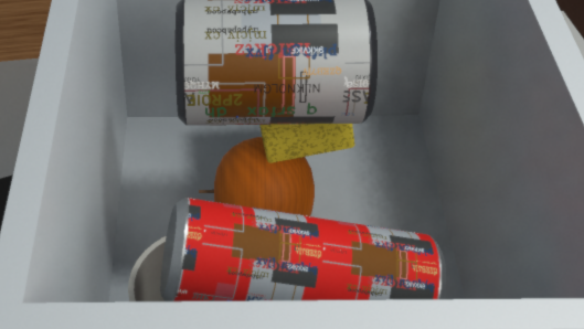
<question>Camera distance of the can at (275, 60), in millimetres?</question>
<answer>506 millimetres</answer>
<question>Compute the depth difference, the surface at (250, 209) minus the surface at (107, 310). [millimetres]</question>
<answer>124 millimetres</answer>
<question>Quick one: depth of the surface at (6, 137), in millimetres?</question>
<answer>723 millimetres</answer>
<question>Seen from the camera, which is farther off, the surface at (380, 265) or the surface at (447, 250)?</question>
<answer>the surface at (447, 250)</answer>
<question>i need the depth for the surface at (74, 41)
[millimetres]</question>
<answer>463 millimetres</answer>
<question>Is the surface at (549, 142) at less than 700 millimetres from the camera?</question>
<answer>yes</answer>
